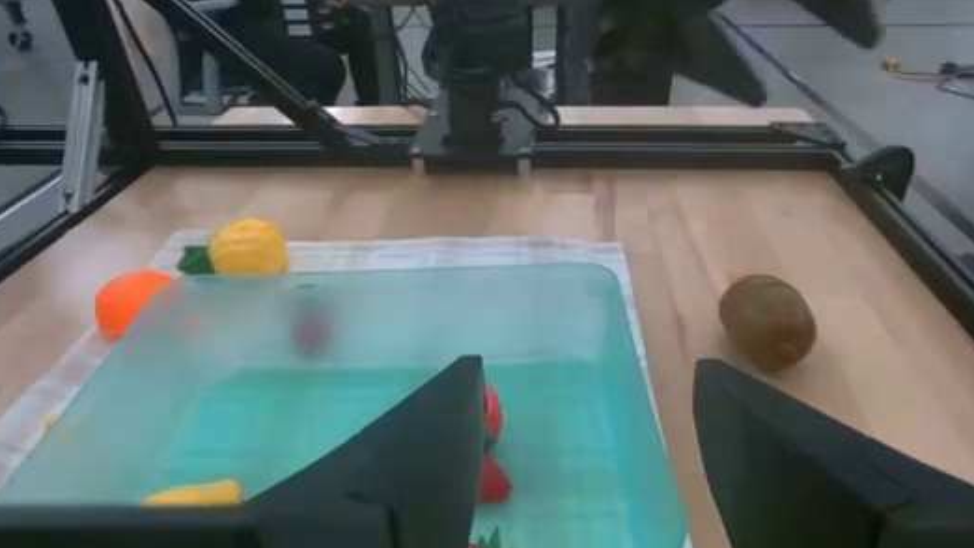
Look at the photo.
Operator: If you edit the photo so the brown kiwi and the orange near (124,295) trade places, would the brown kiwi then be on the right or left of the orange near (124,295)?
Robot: left
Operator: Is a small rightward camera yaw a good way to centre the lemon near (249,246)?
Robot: no
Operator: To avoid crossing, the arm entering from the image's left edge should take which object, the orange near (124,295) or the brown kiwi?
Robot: the orange
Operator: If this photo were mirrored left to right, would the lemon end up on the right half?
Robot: yes
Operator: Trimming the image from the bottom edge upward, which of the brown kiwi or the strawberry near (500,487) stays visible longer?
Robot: the brown kiwi
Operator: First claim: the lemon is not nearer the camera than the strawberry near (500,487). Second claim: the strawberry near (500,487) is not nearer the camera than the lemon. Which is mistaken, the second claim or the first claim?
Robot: the second claim
